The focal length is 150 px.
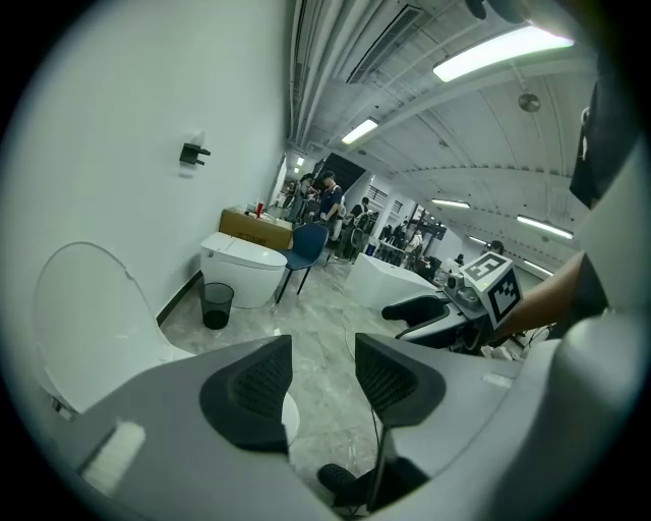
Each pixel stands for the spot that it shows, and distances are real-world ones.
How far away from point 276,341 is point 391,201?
5.119 m

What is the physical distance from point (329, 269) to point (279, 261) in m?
1.713

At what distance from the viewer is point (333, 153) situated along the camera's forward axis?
3872mm

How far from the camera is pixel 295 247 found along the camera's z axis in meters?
1.757

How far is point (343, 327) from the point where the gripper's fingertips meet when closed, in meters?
1.544

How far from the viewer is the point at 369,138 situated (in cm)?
254.4

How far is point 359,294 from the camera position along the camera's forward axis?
7.211ft

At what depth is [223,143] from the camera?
906mm

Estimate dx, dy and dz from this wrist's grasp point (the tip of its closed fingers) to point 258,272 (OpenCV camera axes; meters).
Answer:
(-0.509, 0.049, 0.994)

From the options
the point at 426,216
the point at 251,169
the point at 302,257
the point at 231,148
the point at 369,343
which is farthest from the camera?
the point at 426,216

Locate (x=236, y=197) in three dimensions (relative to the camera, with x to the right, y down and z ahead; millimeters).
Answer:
(-1144, -783, 1745)

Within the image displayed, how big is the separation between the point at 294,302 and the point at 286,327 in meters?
0.382

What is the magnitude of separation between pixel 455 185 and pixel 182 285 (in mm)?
5158

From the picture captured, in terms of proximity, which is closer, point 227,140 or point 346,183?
point 227,140

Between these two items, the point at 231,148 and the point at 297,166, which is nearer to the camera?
the point at 231,148

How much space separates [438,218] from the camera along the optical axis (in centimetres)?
432.2

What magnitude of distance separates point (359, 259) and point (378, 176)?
10.554ft

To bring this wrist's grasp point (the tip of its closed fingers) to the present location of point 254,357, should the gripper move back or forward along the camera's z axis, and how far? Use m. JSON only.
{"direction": "back", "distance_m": 0.028}

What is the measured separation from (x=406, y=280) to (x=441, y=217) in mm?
3962

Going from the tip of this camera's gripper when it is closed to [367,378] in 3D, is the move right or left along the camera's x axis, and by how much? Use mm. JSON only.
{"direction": "right", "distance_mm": 23}

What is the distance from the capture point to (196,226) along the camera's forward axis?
1001mm

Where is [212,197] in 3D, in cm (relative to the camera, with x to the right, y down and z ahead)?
(-98.0, -52.7, 110.4)

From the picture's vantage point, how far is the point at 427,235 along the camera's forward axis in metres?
4.593

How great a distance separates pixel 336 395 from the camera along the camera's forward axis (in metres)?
0.795

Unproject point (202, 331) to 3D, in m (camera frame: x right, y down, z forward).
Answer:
(-0.840, 0.500, 0.833)

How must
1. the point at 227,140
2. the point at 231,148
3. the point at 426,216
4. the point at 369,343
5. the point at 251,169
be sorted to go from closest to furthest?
the point at 369,343, the point at 227,140, the point at 231,148, the point at 251,169, the point at 426,216

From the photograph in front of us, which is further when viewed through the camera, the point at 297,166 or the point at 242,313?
the point at 297,166
